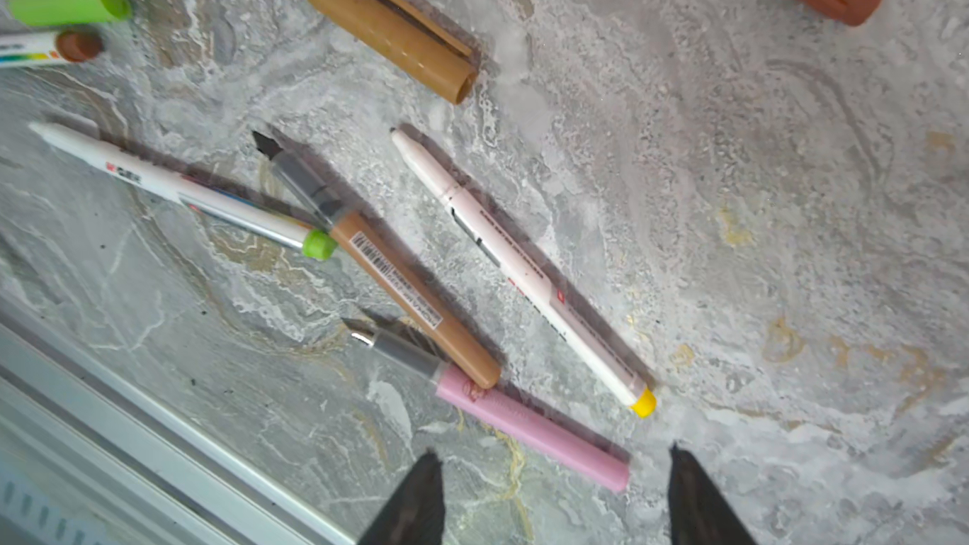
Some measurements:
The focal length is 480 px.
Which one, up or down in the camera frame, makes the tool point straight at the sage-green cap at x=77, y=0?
Go up to aim at the sage-green cap at x=77, y=0.
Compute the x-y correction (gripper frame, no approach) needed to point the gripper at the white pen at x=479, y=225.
Shift it 2.3 centimeters to the left and 0.9 centimeters up.
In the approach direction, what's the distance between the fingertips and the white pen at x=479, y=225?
8.2 centimeters from the fingertips.
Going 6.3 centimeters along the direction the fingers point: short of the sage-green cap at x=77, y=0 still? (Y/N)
Y.
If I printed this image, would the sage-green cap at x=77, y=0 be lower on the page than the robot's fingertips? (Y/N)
N.
